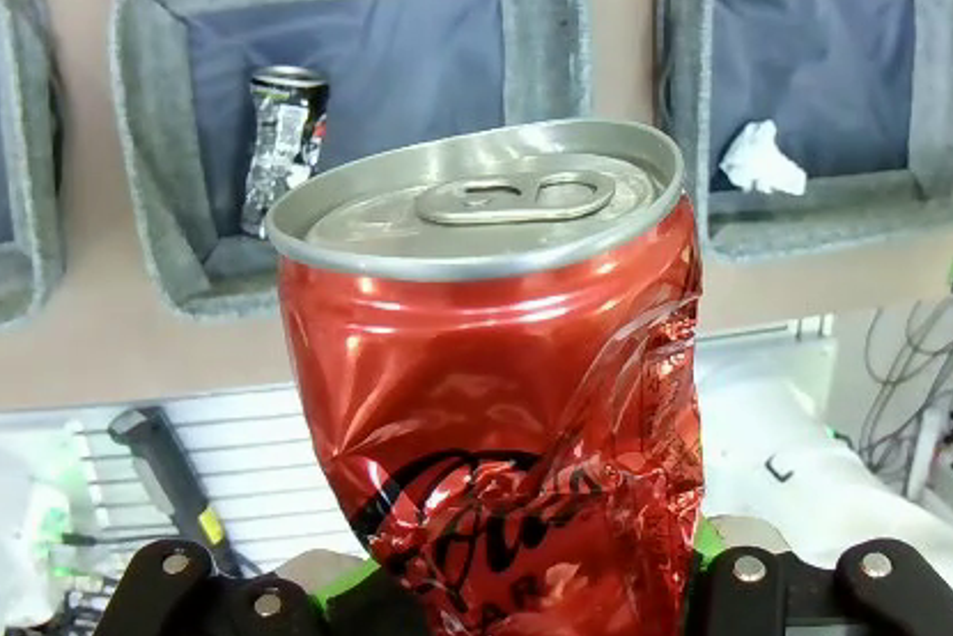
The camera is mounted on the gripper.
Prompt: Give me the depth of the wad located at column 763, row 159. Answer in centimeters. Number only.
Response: 61.1

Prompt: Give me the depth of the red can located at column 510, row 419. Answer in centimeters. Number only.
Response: 9.2

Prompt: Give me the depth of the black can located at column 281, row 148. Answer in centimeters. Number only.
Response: 51.2

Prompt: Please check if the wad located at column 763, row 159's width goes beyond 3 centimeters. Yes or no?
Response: yes

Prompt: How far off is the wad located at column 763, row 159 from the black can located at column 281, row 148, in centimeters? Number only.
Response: 35.1

